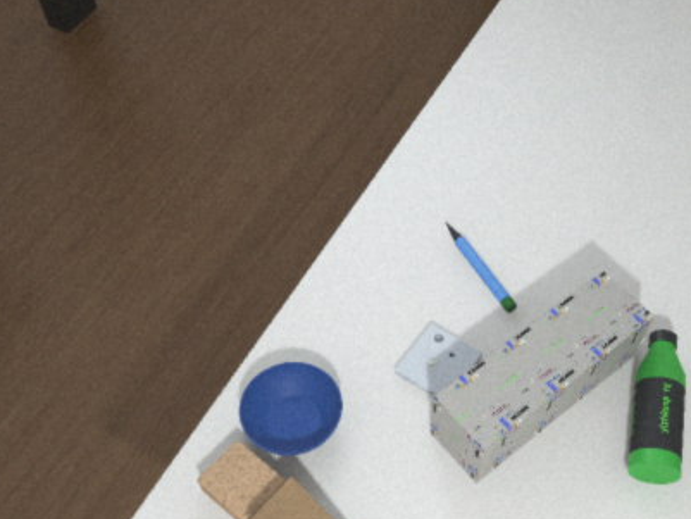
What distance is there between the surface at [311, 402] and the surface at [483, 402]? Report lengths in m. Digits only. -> 0.191
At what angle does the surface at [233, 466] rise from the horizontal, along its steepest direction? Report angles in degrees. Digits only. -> 0
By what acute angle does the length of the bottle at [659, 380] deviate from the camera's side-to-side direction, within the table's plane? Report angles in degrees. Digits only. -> 75
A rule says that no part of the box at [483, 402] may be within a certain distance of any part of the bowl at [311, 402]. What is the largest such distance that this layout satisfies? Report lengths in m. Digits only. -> 0.089
